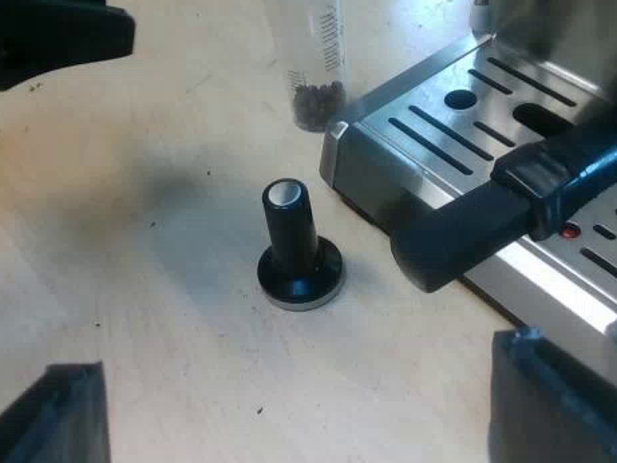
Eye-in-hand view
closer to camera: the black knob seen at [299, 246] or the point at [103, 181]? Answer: black knob seen at [299, 246]
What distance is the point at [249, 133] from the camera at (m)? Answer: 0.577
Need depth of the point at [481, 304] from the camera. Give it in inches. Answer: 17.8
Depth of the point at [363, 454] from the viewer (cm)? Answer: 40.0
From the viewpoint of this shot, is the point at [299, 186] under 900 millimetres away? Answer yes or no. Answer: Yes.
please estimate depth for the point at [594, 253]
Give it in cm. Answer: 39.4
